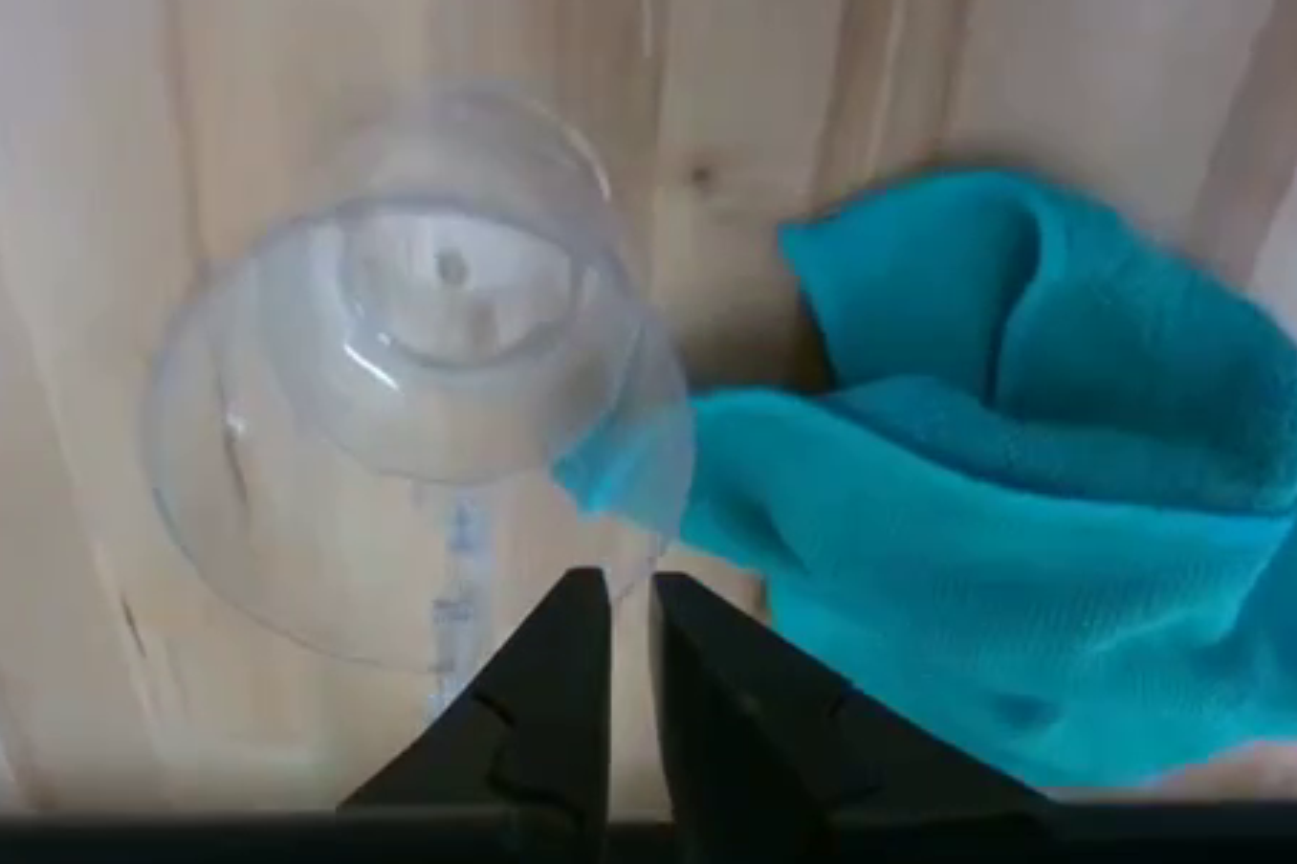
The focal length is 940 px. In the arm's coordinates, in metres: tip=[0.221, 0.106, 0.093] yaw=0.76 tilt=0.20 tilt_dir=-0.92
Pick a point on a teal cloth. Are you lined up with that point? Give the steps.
Teal cloth: at (1083, 483)
Where the gripper would land: (621, 285)
Error right in the picture ~ 0.088 m
Error up in the picture ~ -0.026 m
Picture right, in the arm's axes = (cos(yaw), sin(yaw)) = (cos(0.76), sin(0.76)) = (0.725, 0.689)
Picture up, in the arm's axes = (-sin(yaw), cos(yaw)) = (-0.689, 0.725)
Move = error right * picture right + error up * picture up = 0.088 * (0.725, 0.689) + (-0.026) * (-0.689, 0.725) = (0.082, 0.042) m
Target = tip + move = (0.221, 0.106) + (0.082, 0.042) = (0.303, 0.148) m
Distance to move = sqrt(0.082**2 + 0.042**2) = 0.092 m
Lined up (within 0.02 m)? 0.092 >= 0.02, so no
